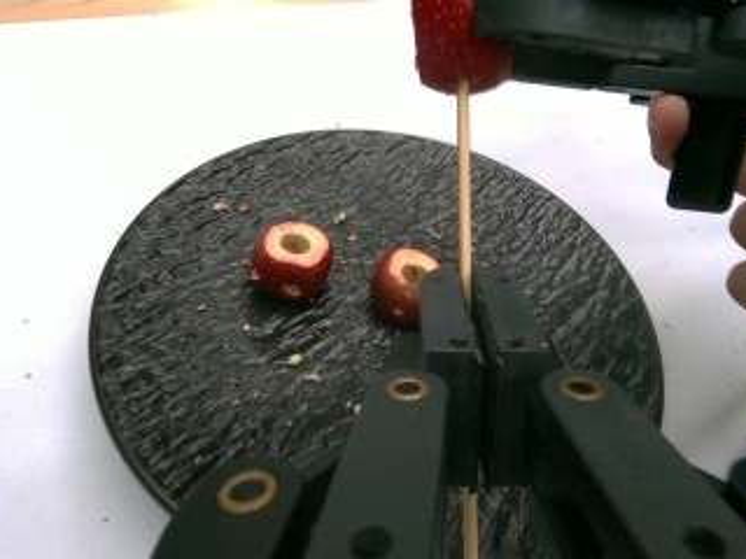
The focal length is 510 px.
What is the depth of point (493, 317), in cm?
7.7
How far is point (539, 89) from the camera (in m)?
0.382
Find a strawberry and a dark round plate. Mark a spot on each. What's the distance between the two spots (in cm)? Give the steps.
Strawberry: pixel (458, 57), depth ≈ 9.9 cm
Dark round plate: pixel (208, 399), depth ≈ 15.8 cm
Gap in the image plane ≈ 10.9 cm
Depth gap = 15.8 − 9.9 = 5.9 cm
Straight-line distance = √(gap in the image plane² + depth gap²) = √(10.9² + 5.9²) = 12.4 cm
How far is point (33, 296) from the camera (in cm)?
18.8
